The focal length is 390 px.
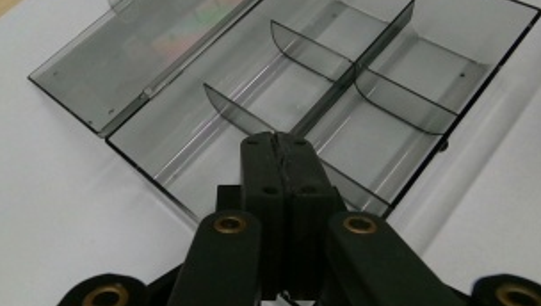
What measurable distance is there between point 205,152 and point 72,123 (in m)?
0.095

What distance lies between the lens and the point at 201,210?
8.09 inches

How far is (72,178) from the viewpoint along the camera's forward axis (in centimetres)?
22.3

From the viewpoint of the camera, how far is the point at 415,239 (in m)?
0.191

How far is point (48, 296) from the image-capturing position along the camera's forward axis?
190 mm

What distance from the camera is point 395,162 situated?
210 mm

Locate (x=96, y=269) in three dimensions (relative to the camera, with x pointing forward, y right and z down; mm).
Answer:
(195, -91, 61)

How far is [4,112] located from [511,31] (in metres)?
0.313

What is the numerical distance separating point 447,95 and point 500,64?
0.048 m

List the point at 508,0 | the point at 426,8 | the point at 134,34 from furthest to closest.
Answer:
the point at 134,34, the point at 426,8, the point at 508,0

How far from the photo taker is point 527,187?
199 millimetres

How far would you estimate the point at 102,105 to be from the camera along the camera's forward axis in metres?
0.248

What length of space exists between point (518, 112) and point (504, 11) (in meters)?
0.055

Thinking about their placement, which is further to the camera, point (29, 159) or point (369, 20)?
point (369, 20)

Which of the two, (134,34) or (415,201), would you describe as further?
(134,34)

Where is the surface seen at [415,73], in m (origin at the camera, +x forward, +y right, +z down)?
(0.238, 0.086, -0.047)

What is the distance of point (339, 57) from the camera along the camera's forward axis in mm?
218

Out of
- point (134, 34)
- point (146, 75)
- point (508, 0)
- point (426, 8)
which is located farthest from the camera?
point (134, 34)

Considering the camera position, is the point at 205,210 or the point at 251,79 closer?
the point at 205,210

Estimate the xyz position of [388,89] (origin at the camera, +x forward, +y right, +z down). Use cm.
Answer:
(21.1, 6.2, -3.3)

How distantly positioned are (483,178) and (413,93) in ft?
0.186

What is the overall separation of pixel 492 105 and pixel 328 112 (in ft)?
0.296

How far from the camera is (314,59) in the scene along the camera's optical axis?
9.27 inches
